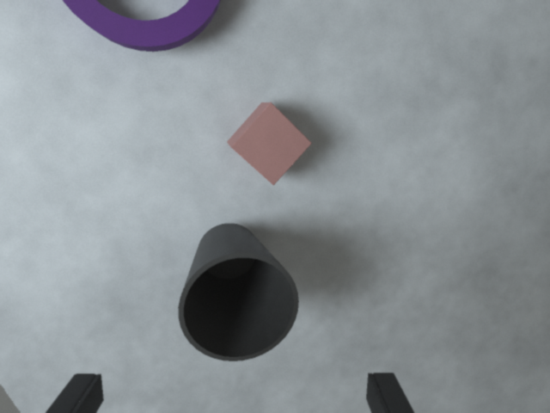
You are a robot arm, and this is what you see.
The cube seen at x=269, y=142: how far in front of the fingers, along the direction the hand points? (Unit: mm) ~119 millimetres.
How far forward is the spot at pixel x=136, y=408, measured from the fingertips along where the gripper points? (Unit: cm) ~15.1 centimetres.
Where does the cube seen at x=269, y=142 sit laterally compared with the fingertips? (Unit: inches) 0.6 inches to the right.
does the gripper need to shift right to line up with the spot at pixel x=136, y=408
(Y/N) N.
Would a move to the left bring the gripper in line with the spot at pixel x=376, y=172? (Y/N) N.
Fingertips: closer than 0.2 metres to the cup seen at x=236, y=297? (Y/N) Y.
